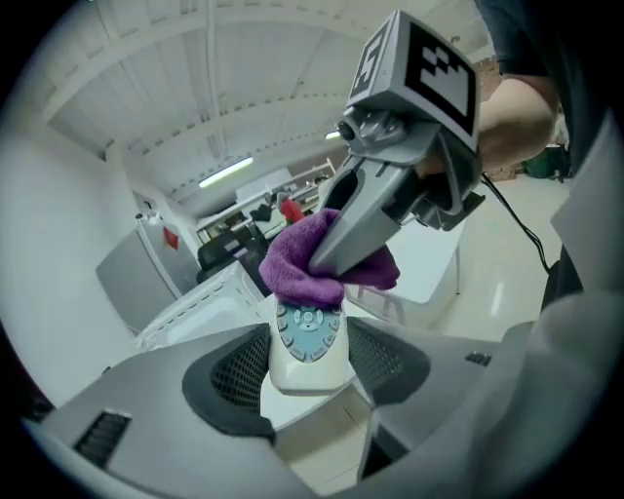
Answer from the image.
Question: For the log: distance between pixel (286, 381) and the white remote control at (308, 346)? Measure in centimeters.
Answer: 2.9 cm.

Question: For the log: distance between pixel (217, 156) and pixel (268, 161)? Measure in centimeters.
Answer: 153.4 cm.

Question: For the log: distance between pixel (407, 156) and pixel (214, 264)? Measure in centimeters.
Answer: 114.8 cm.

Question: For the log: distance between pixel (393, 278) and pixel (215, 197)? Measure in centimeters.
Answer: 443.5 cm.

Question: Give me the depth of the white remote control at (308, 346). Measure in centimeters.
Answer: 9.3 cm.

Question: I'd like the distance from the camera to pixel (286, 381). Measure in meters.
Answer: 0.079 m.

